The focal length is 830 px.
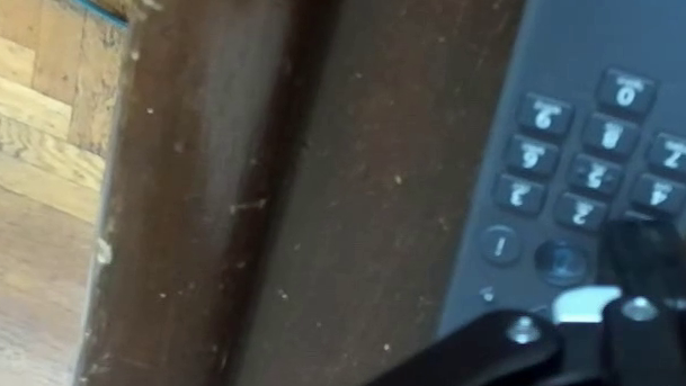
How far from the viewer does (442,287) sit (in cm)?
21.4

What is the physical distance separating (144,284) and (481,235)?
82 millimetres

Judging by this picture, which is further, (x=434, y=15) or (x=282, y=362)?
(x=282, y=362)

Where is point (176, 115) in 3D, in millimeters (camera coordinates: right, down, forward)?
(-34, -16, 182)

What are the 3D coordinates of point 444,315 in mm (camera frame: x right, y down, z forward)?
(24, 28, 190)

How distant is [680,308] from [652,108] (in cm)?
4.2

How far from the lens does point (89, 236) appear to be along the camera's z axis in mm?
1160

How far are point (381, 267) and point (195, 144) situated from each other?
58 mm

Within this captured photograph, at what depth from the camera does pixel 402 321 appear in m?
0.22

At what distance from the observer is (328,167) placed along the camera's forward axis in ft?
0.68

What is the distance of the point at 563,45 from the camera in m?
0.15

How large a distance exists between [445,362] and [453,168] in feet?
0.30

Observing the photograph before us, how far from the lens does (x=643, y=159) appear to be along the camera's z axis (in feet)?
0.51

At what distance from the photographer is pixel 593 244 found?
168 mm

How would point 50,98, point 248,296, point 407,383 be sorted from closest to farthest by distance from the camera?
point 407,383
point 248,296
point 50,98

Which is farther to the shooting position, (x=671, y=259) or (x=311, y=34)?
(x=311, y=34)

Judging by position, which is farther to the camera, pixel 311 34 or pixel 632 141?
pixel 311 34

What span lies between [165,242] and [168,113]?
34 mm

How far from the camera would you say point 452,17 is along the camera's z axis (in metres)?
0.18

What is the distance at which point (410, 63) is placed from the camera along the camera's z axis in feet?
0.62

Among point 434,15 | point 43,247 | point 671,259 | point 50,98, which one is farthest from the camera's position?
point 43,247

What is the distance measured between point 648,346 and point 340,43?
10.6cm

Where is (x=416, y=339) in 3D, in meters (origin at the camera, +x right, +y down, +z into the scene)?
(0.020, 0.040, 0.224)
